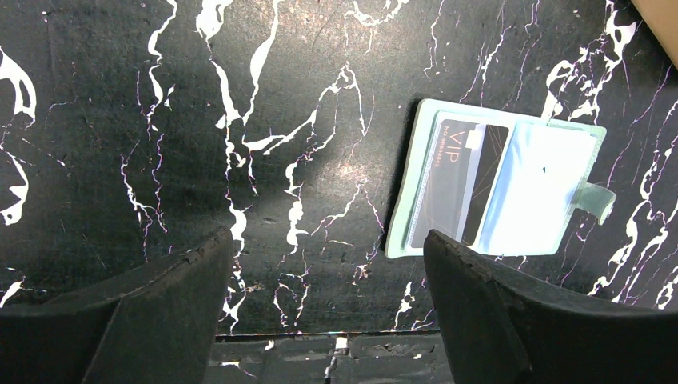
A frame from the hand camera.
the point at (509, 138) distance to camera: 222 millimeters
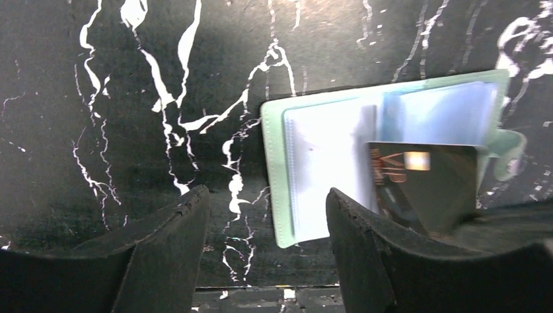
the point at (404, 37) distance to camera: 164 millimeters
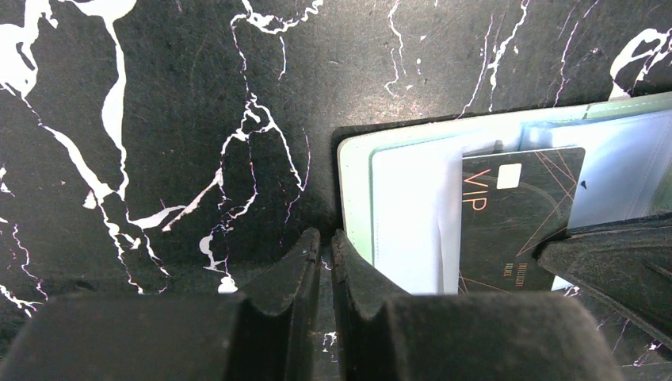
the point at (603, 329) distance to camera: 224 millimeters
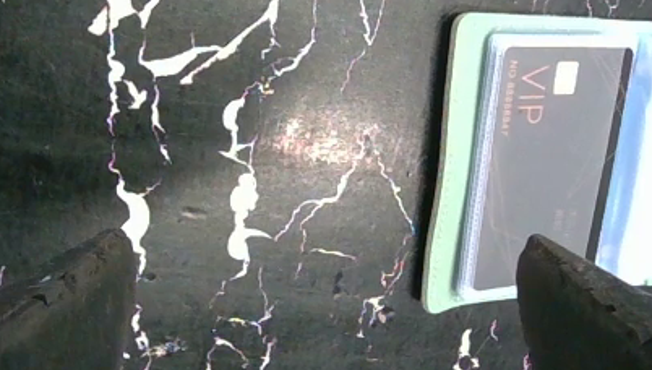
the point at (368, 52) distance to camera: 217 millimeters
